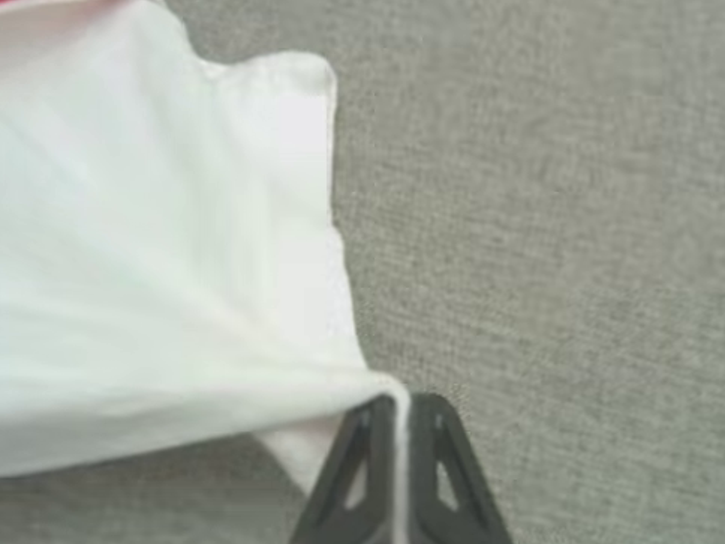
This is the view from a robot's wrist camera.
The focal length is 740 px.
Q1. Checking: how far is the spot at (686, 310) from my camera right now, in millimetres?
A1. Approx. 147mm

Q2. What's the depth to the spot at (66, 263), in millimetres?
A2. Approx. 124mm

Q3. If you stretched a string from the spot at (42, 80) straight to the spot at (66, 263), how long would it be, in millimetres?
A3. Approx. 42mm

Q4. From the spot at (686, 310), how far is the spot at (170, 114), in millimetres?
A4. Approx. 109mm

Q5. Find the distance between the spot at (42, 80) and the camera. Report lengths in millimetres.
A5. Approx. 144mm

